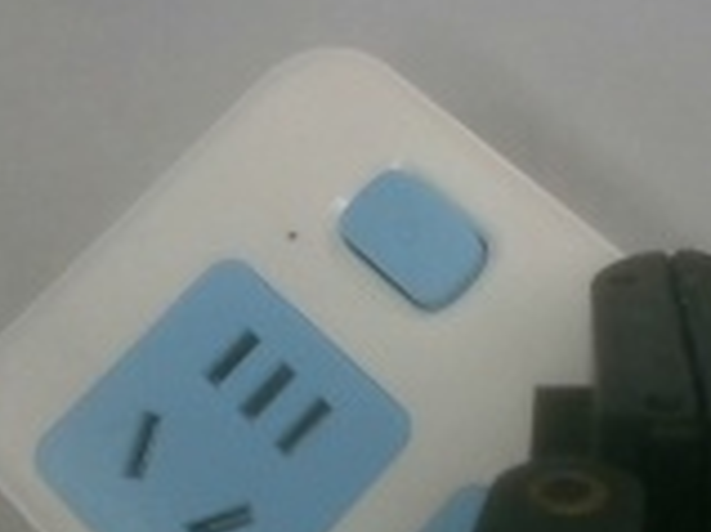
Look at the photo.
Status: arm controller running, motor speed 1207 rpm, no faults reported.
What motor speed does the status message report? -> The reported motor speed is 1207 rpm.
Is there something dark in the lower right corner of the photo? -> Yes, there is something dark in the lower right corner.
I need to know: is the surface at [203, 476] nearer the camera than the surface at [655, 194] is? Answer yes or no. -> yes
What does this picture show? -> It shows a close-up of a white power strip with blue sockets and a blue button on a grey surface, with part of a black gripper at the lower right.
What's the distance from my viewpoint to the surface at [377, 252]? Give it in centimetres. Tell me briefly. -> Maybe 12.1 cm.
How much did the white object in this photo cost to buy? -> I can't tell its price from the photo.
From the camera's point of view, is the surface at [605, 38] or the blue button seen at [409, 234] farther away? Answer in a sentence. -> The farther one is the surface at [605, 38].
